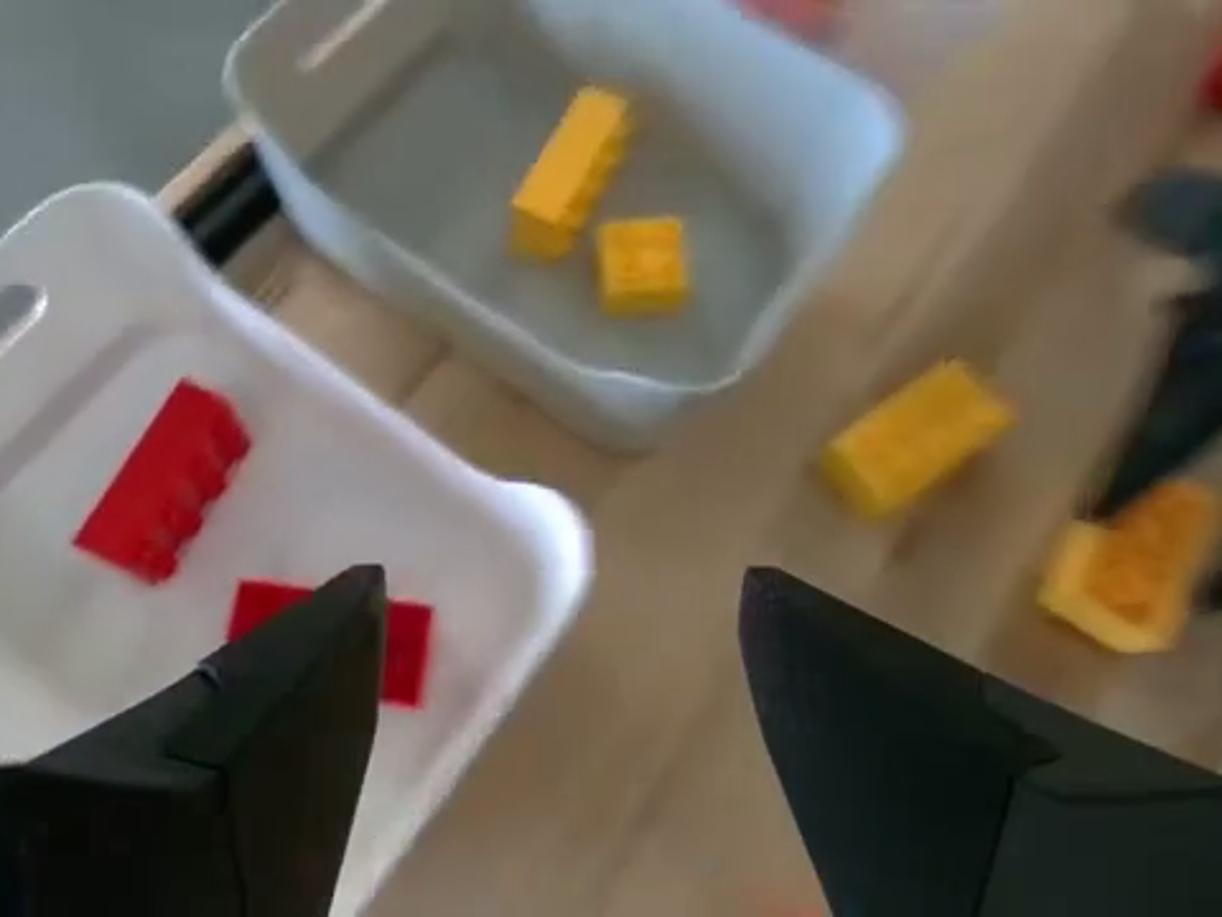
Q1. A pointer held at the yellow brick near (940, 419) should indicate the yellow block near (566, 179). Which way in the image does it aim horizontally, right or left?
A1. Left

Q2. Does moving the red block near (143, 523) to the image centre require increasing its x-coordinate?
A2. Yes

Q3. After a 180-degree roll of the camera about its lens axis, is the yellow block near (566, 179) pictured to the left or right of the yellow brick near (940, 419)?
A3. Right

